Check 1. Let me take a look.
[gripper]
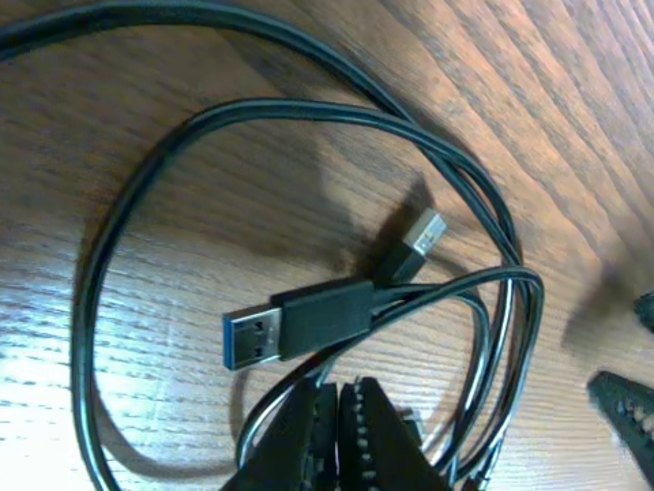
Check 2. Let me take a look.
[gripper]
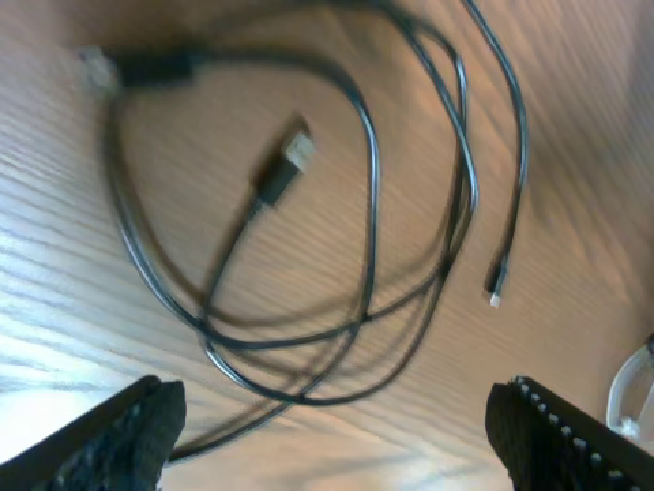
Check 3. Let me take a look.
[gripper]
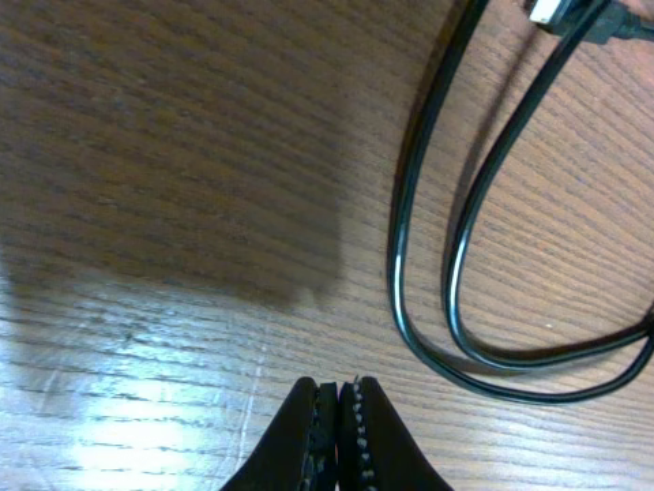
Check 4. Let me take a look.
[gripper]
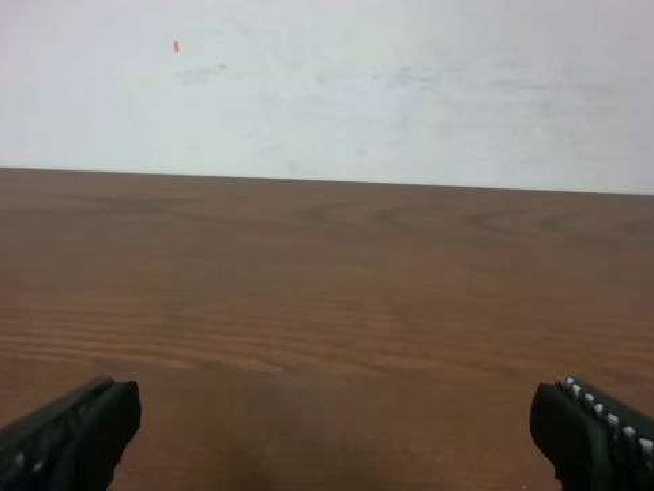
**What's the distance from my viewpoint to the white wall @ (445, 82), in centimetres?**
55.8

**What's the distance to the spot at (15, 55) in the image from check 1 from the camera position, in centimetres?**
7.8

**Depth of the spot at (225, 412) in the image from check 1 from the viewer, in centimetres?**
12.8

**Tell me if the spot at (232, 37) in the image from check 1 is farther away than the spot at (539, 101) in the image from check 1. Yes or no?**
No

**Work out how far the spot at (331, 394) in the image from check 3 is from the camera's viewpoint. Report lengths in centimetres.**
9.2

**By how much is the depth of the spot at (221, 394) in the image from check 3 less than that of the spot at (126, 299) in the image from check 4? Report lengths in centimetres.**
27.4

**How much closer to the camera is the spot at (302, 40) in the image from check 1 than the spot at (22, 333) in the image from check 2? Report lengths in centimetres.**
6.8

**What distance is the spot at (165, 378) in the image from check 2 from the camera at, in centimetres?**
20.1

